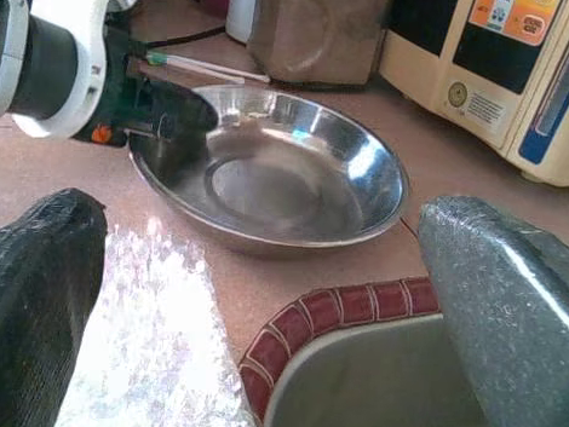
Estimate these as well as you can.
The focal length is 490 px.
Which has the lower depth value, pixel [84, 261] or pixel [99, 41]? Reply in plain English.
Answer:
Pixel [84, 261].
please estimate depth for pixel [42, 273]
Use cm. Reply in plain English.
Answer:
Roughly 6.7 centimetres from the viewpoint.
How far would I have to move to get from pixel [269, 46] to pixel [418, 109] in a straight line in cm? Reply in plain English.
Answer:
About 15.8 centimetres apart.
